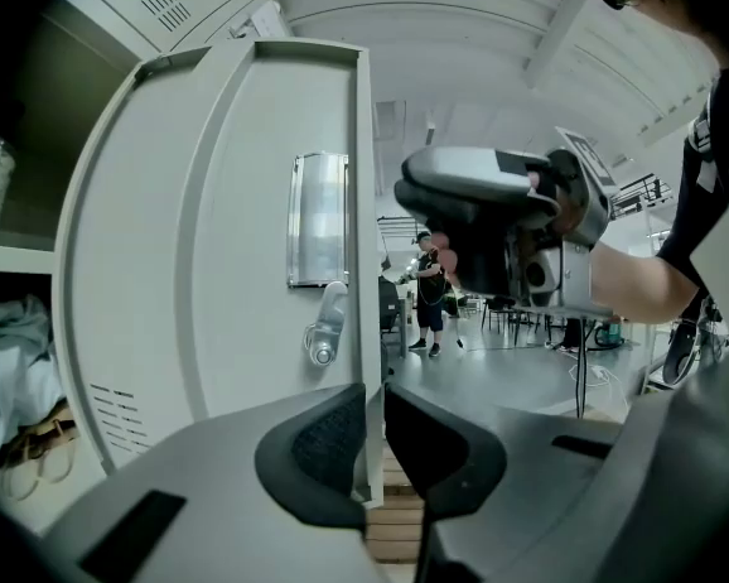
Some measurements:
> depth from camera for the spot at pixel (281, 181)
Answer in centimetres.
13.1 centimetres.
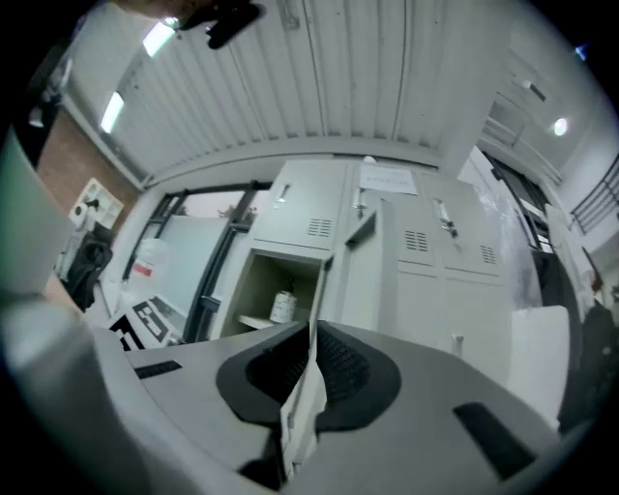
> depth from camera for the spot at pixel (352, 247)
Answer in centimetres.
25.9 centimetres.
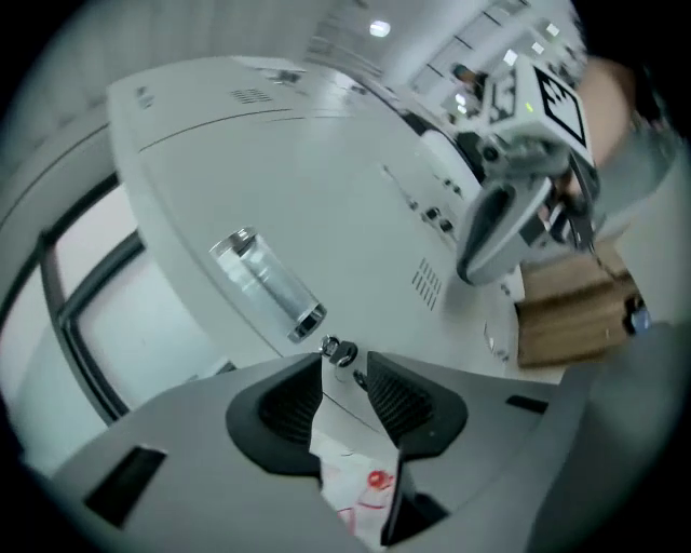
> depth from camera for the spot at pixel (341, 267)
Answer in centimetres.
17.2 centimetres.
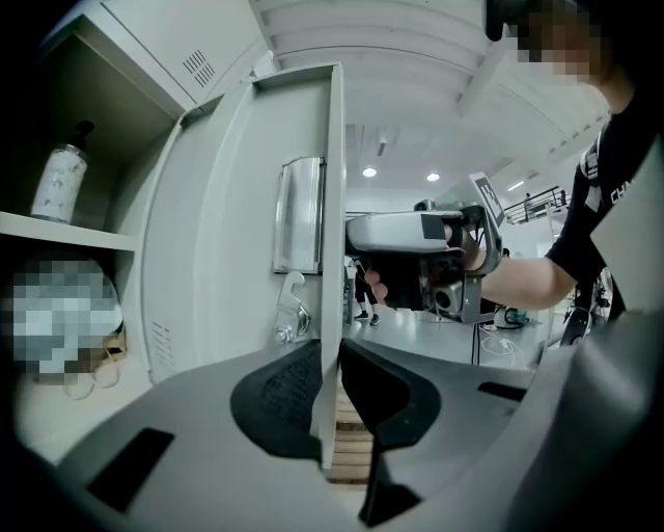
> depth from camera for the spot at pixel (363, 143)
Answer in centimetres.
414.1 centimetres.
